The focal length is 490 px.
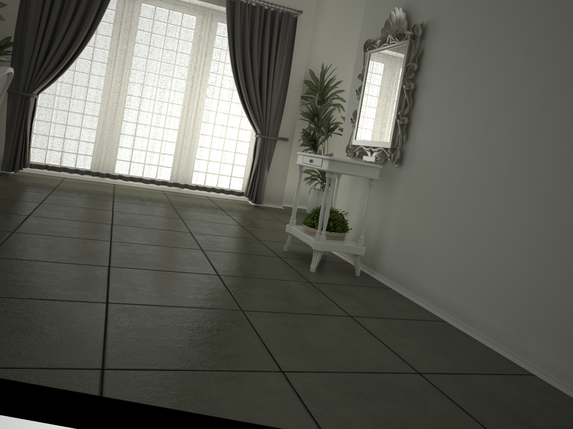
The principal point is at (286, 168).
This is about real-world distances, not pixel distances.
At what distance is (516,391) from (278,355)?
0.96 m

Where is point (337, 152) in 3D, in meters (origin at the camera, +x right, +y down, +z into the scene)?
(0.76, -0.23, 7.42)

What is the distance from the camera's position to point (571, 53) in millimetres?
2281

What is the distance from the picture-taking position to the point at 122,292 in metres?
2.33

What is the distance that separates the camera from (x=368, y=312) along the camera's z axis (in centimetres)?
268

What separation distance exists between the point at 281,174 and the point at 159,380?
5.32 metres

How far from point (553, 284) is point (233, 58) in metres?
4.87

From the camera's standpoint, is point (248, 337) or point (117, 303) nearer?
point (248, 337)

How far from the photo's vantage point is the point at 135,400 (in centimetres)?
143

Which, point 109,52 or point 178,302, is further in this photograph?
point 109,52

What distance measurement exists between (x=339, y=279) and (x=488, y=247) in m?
1.08

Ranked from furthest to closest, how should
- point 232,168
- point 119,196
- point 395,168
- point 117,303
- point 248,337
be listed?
point 232,168 → point 119,196 → point 395,168 → point 117,303 → point 248,337

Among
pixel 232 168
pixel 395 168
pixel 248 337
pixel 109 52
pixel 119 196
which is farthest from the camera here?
pixel 232 168

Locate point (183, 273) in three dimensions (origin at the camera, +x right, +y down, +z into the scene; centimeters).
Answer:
(-59, 61, 283)

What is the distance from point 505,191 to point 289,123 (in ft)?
14.7

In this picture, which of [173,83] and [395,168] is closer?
[395,168]

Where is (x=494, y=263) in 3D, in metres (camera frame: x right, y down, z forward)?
(1.06, 0.49, 2.53)

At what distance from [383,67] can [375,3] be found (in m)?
0.78

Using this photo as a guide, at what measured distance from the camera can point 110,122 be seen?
600cm

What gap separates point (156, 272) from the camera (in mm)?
2757

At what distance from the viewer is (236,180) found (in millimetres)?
6609

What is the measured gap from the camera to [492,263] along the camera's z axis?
2544mm

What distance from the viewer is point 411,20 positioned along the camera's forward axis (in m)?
3.64
